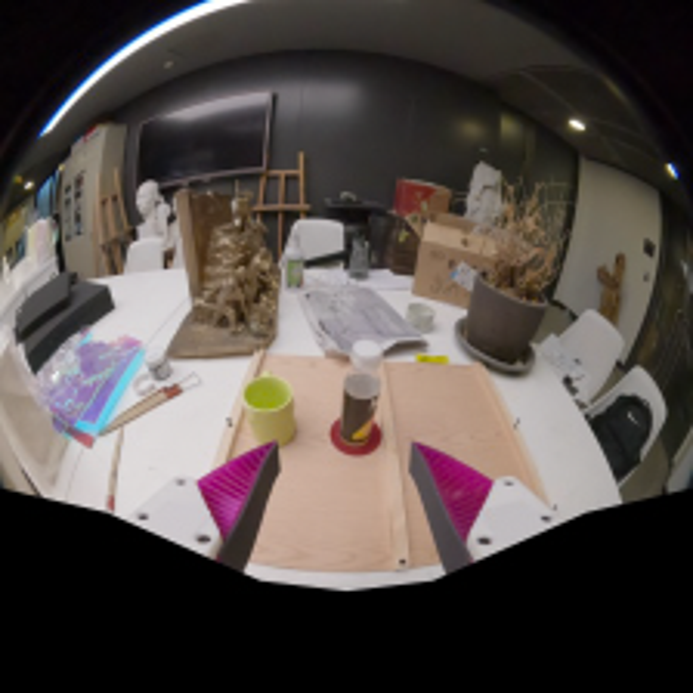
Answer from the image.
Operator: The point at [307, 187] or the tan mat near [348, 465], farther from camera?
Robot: the point at [307, 187]
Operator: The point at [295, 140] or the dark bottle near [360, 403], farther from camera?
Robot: the point at [295, 140]
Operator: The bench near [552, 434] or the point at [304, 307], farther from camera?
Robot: the point at [304, 307]
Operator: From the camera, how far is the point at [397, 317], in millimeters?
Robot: 793 mm
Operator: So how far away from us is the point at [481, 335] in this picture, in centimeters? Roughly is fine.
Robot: 66 cm
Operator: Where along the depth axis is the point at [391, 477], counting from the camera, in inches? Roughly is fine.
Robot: 15 in
